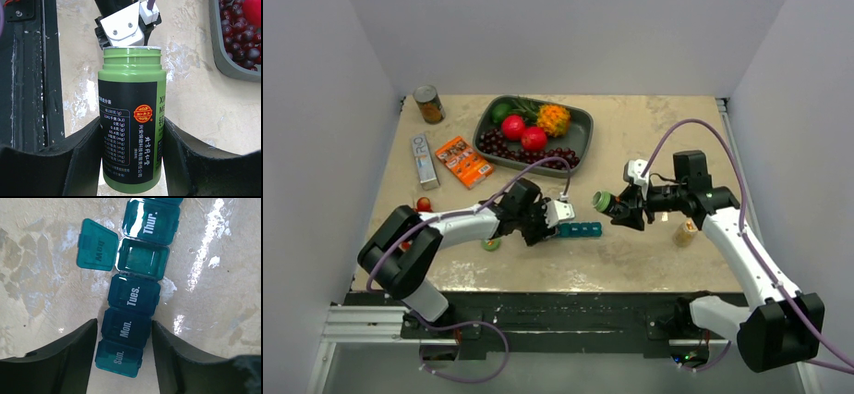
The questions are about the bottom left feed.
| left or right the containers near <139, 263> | Right |
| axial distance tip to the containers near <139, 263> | 24 millimeters |
